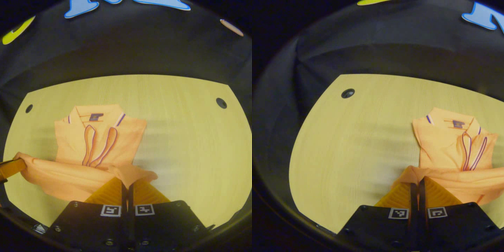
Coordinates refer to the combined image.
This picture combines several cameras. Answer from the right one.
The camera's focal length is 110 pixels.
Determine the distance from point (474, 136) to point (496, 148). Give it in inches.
4.7in
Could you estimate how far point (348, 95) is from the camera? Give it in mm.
458mm
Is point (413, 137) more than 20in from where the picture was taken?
no
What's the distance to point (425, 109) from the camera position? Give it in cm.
35.2cm
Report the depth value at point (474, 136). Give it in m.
0.252m
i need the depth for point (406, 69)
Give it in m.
0.415m
